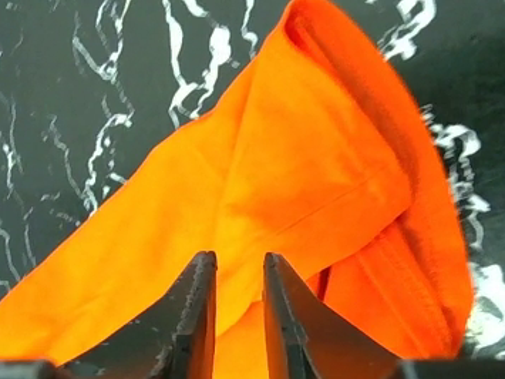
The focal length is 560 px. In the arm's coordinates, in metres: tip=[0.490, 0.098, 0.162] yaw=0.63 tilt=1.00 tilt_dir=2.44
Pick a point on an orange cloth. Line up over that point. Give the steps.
Orange cloth: pixel (312, 165)
Going straight down, the gripper lands at: (327, 256)
Offset right in the picture ≈ -0.006 m
Offset up in the picture ≈ 0.043 m
Picture right, in the arm's axes = (cos(yaw), sin(yaw)) = (cos(0.63), sin(0.63)) = (0.808, 0.589)
Picture up, in the arm's axes = (-sin(yaw), cos(yaw)) = (-0.589, 0.808)
Move = offset right * picture right + offset up * picture up = -0.006 * (0.808, 0.589) + 0.043 * (-0.589, 0.808) = (-0.030, 0.031) m
Target = tip + move = (0.490, 0.098) + (-0.030, 0.031) = (0.460, 0.129) m
Length of the move = sqrt((-0.030)^2 + 0.031^2) = 0.043 m
Already lined up (within 0.02 m)? 0.043 >= 0.02, so no
